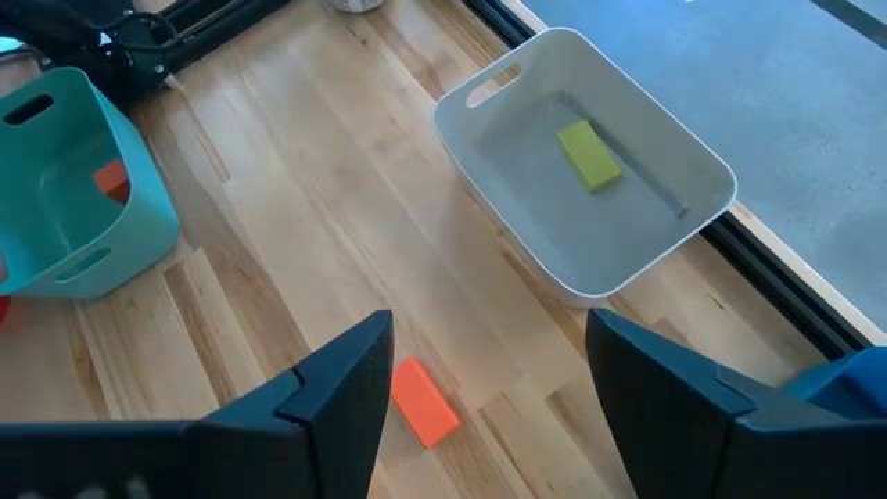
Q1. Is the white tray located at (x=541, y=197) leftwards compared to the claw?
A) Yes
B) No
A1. B)

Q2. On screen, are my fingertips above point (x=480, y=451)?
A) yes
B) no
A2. A)

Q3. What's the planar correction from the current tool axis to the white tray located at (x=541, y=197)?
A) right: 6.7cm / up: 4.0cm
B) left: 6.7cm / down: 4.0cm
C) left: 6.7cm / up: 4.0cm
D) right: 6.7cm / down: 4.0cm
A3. D)

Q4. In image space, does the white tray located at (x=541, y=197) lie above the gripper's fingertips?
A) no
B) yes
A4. B)

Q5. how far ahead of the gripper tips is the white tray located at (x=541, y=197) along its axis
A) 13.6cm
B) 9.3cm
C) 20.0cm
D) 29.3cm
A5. D)

